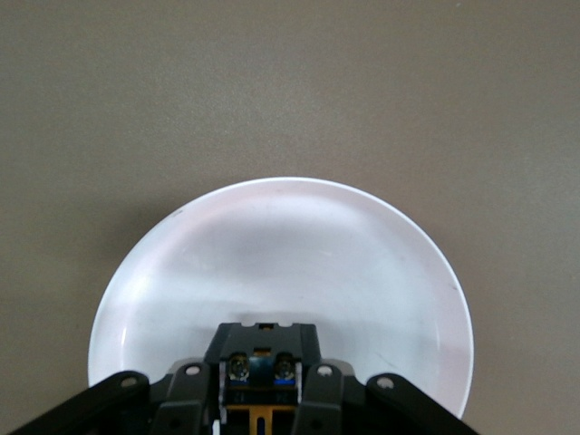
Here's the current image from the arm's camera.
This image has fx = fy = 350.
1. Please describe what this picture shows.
The picture shows a round, pale dish on a plain brownish-grey surface, with a black gripper partly covering its lower portion.
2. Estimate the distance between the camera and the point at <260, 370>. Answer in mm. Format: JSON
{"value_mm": 116}
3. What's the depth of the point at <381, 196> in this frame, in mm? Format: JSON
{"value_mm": 183}
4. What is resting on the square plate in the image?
The plate is round rather than square, and nothing can be seen resting on its visible part.
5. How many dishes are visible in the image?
One dish
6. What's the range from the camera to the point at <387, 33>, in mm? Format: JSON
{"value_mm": 173}
